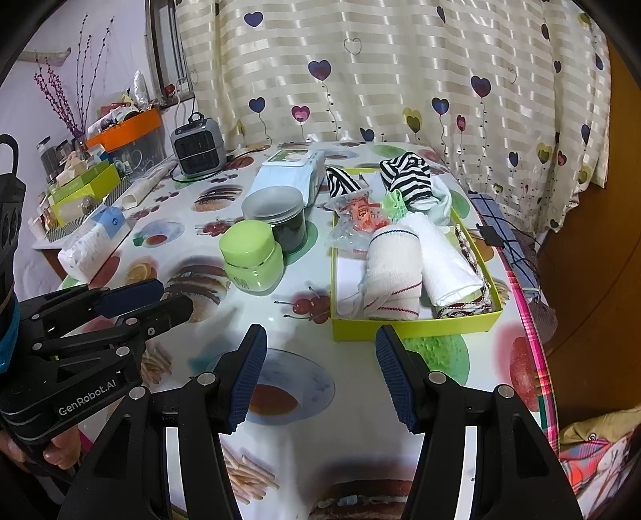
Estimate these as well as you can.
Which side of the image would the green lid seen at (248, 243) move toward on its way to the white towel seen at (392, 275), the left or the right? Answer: right
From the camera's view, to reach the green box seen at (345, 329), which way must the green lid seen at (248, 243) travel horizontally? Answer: right
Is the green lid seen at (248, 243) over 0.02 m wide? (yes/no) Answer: yes
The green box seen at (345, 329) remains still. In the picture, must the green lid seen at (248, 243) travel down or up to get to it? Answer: down
